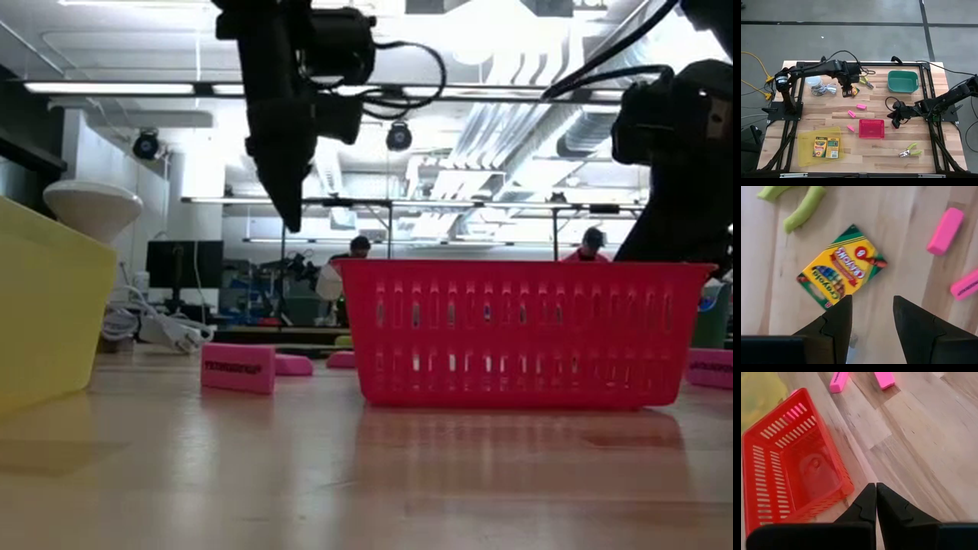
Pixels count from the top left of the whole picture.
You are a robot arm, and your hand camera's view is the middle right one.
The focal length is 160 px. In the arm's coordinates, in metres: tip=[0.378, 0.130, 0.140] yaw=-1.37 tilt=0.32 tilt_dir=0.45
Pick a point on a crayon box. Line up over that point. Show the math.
Crayon box: pixel (842, 272)
Going straight down, the gripper lands at: (873, 287)
Offset right in the image ≈ -0.042 m
Offset up in the image ≈ 0.021 m
Image right, in the arm's axes = (cos(yaw), sin(yaw)) = (cos(-1.37), sin(-1.37)) = (0.199, -0.980)
Image up, in the arm's axes = (-sin(yaw), cos(yaw)) = (0.980, 0.199)
Move = offset right × image right + offset up × image up = -0.042 × (0.199, -0.980) + 0.021 × (0.980, 0.199) = (0.012, 0.045) m
New position = tip + move = (0.378, 0.130) + (0.012, 0.045) = (0.390, 0.175) m
Distance to move = √(0.012² + 0.045²) = 0.047 m
Already lined up (within 0.02 m)? 0.047 ≥ 0.02, so no
